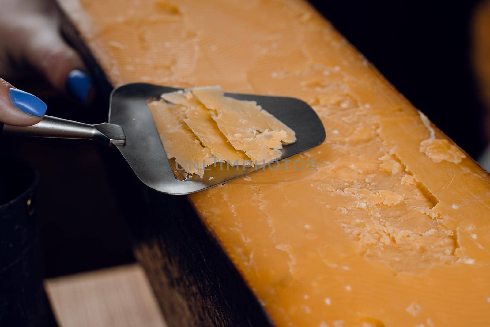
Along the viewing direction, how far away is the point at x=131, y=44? roughly 31 cm
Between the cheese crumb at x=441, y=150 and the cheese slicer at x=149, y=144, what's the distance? roughly 14 cm
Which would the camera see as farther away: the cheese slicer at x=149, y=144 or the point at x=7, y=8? the point at x=7, y=8
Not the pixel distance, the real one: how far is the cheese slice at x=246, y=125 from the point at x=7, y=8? roughly 22 cm
